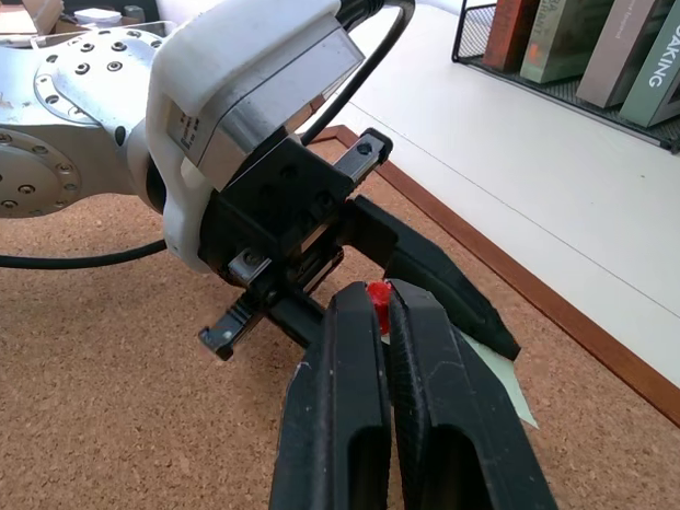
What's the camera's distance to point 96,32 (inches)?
~6.9 in.
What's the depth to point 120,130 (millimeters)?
~158 mm.
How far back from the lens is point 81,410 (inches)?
~6.9 in.
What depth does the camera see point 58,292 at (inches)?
~8.9 in.
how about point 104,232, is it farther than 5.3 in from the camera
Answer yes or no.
Yes.
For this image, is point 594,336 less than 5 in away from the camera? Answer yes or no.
No.
